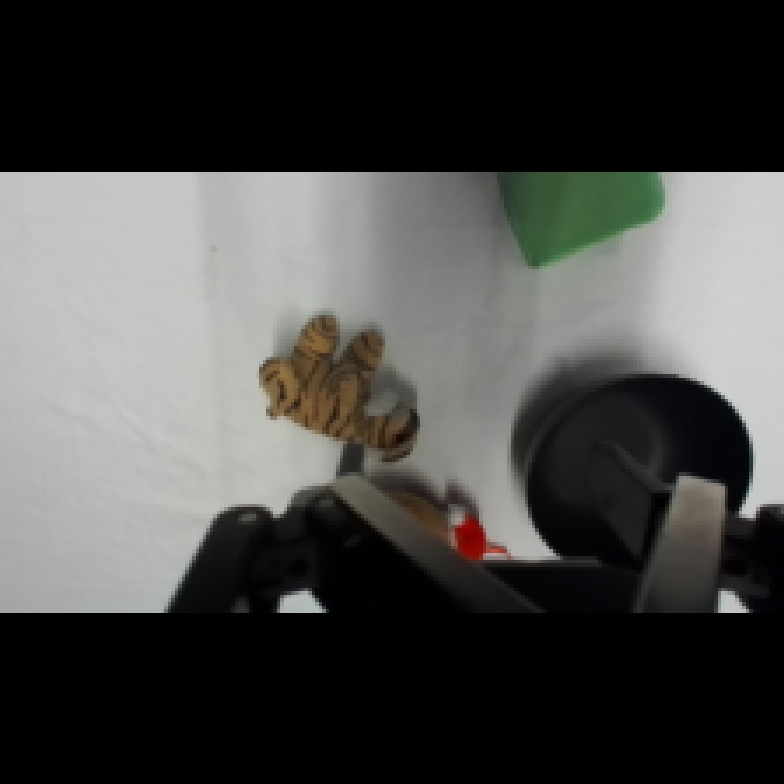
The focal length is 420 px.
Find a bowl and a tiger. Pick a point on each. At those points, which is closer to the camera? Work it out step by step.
Bowl: at (589, 428), depth ≈ 38.3 cm
Tiger: at (337, 393), depth ≈ 32.0 cm
Compare the depths: 32.0 < 38.3
Closer to the camera: tiger
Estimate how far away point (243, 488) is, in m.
0.415
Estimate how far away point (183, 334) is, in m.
0.376
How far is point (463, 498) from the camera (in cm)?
41.3
